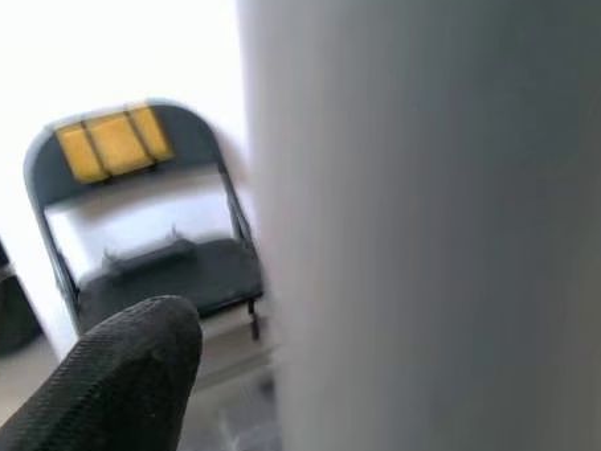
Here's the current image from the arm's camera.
Query: Guess how far the spot at pixel [180, 394] is from the lens.
Result: 83mm
Query: Of the spot at pixel [129, 324] and the spot at pixel [43, 210], which lies nearer to the camera?
Result: the spot at pixel [129, 324]
Query: what depth is the spot at pixel [110, 406] at
Result: 68mm
Query: I want to know how far the spot at pixel [41, 406] is from the camera.
Result: 67mm
Query: distance the spot at pixel [43, 210] and the spot at pixel [180, 394]
Result: 980mm
Query: In three-dimensional space, how far apart are the spot at pixel [41, 406] and the spot at pixel [110, 406]?
Result: 8mm
